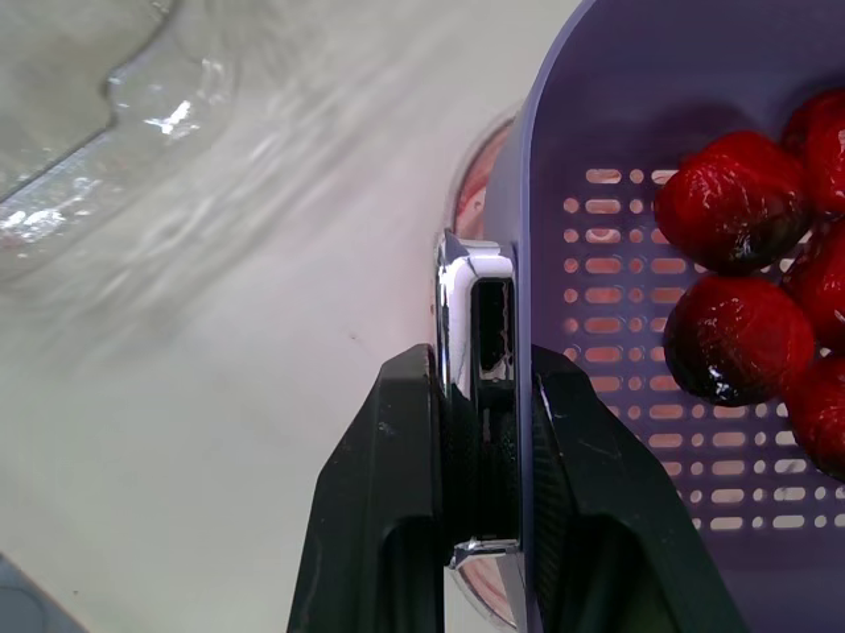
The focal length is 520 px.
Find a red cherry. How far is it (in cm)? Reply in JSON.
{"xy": [737, 339], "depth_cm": 11.0}
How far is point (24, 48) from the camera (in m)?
0.193
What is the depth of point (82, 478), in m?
0.191
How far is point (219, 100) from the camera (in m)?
0.200
